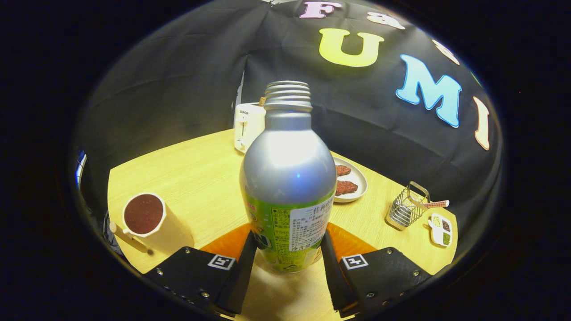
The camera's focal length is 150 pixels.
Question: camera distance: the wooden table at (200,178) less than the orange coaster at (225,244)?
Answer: nope

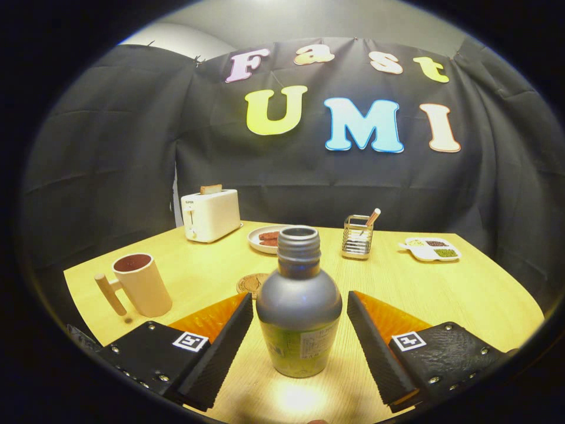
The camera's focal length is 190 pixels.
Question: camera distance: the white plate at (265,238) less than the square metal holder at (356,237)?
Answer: nope

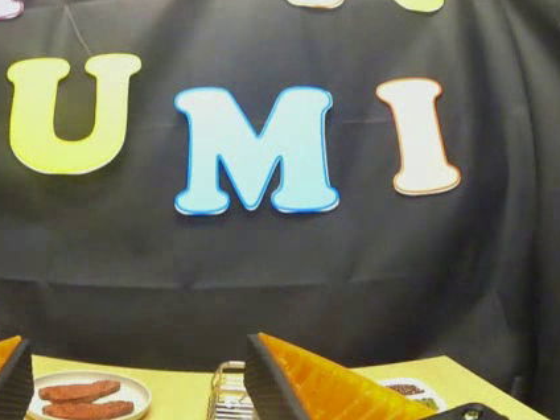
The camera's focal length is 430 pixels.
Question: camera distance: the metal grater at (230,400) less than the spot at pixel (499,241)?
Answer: yep

